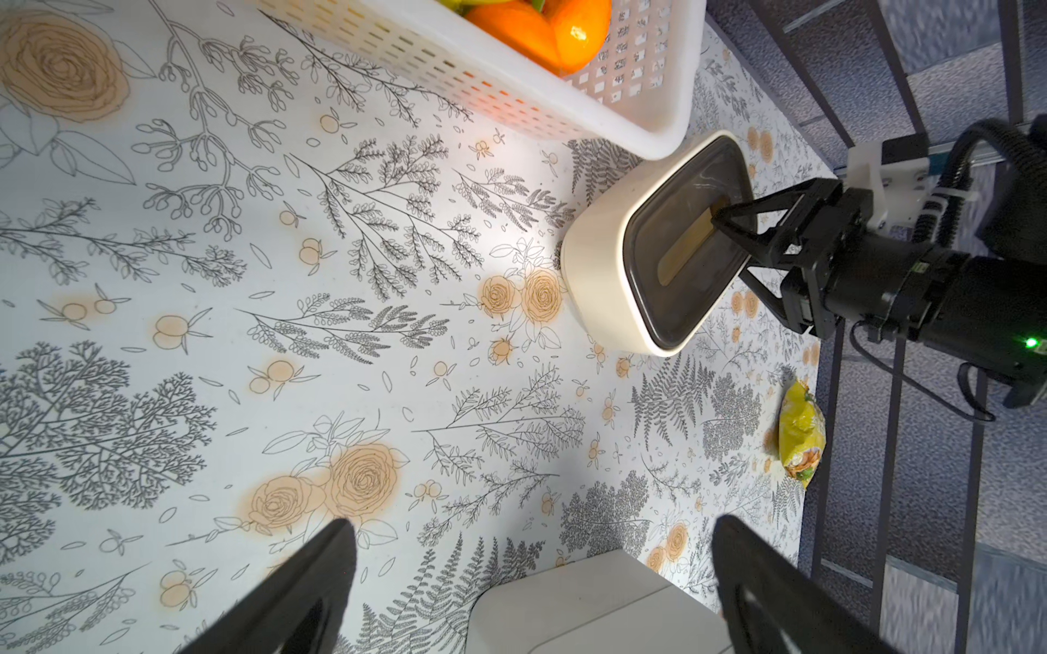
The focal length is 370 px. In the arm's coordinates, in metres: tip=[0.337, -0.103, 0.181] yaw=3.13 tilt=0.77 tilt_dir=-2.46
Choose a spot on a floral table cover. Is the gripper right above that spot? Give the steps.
Floral table cover: at (296, 341)
Spot straight below the gripper: (370, 413)
Offset right in the image ≈ -0.037 m
Offset up in the image ≈ 0.042 m
Image right, in the arm's axes = (cos(yaw), sin(yaw)) = (cos(3.13), sin(3.13)) = (-1.000, 0.012)
Image up, in the arm's axes = (-sin(yaw), cos(yaw)) = (-0.012, -1.000)
Move = offset right × image right + offset up × image up = -0.037 × (-1.000, 0.012) + 0.042 × (-0.012, -1.000) = (0.036, -0.042) m
New position = tip + move = (0.337, -0.103) + (0.036, -0.042) = (0.373, -0.145) m
Distance to move = √(0.036² + (-0.042)²) = 0.055 m
Lined up (within 0.02 m)? 0.055 ≥ 0.02, so no
